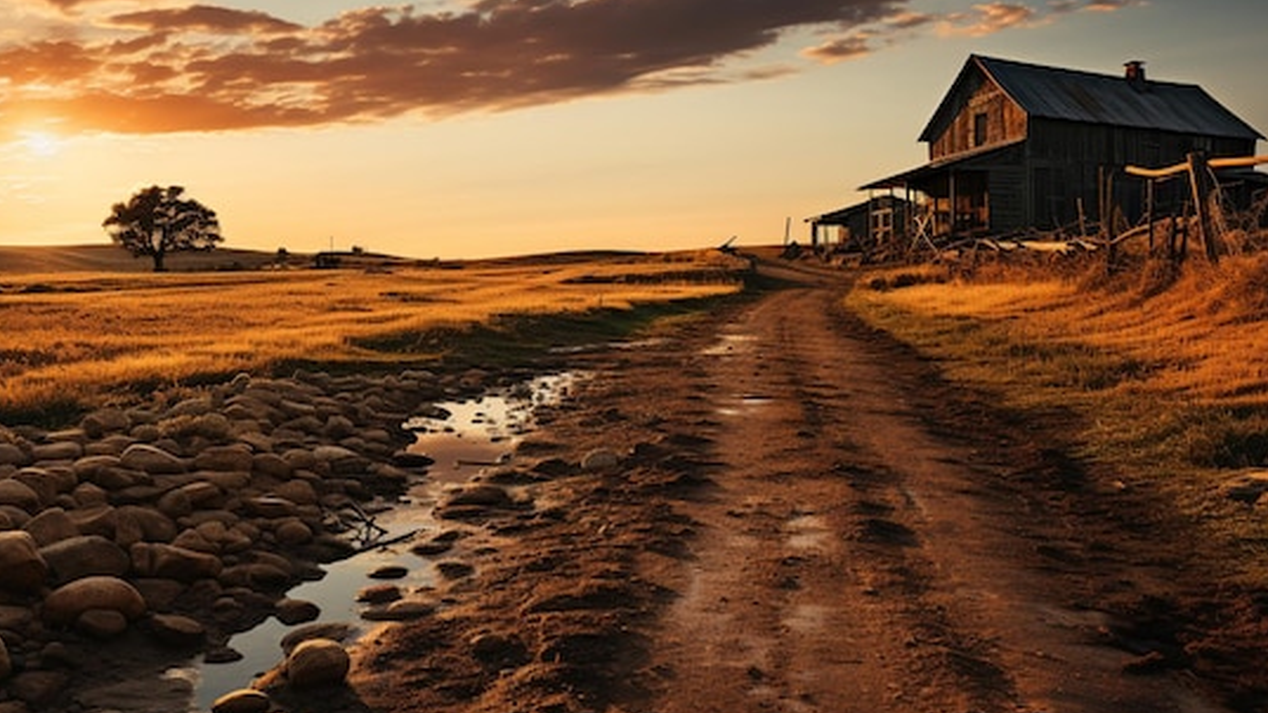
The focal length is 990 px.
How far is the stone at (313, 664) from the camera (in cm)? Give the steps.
Edges: (284, 665), (351, 665)
Real size ≈ 36.4 cm
Apparent size = 351 − 284 = 67 px
Distance = focal length × real size ÷ apparent size = 990 × 36.4 ÷ 67 = 537.9 cm
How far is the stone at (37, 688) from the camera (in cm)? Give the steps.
Edges: (8, 686), (64, 688)
Real size ≈ 30.9 cm
Apparent size = √((64 − 8)² + (688 − 686)²) = 56 px
Distance = focal length × real size ÷ apparent size = 990 × 30.9 ÷ 56 = 546.3 cm
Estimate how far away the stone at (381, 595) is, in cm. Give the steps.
Edges: (356, 598), (401, 589)
Real size ≈ 31.8 cm
Apparent size = √((401 − 356)² + (598 − 589)²) = 46 px
Distance = focal length × real size ÷ apparent size = 990 × 31.8 ÷ 46 = 684.4 cm
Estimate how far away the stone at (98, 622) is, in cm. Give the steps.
Edges: (74, 623), (128, 626)
Real size ≈ 33.8 cm
Apparent size = √((128 − 74)² + (626 − 623)²) = 54 px
Distance = focal length × real size ÷ apparent size = 990 × 33.8 ÷ 54 = 619.7 cm
